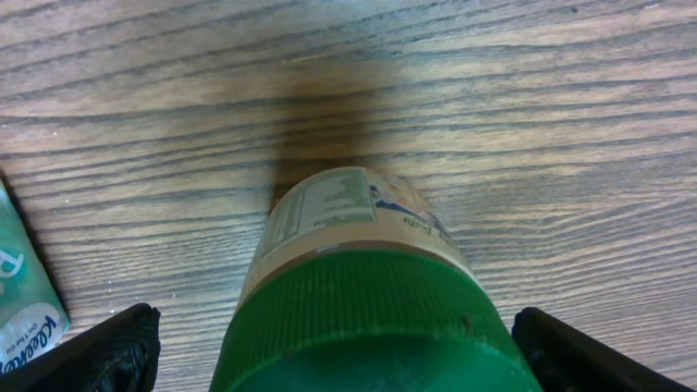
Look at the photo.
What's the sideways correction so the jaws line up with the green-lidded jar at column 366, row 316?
right by 0.4 cm

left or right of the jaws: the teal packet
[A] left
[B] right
[A] left

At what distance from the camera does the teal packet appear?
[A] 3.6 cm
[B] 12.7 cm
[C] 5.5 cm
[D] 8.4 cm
[B] 12.7 cm

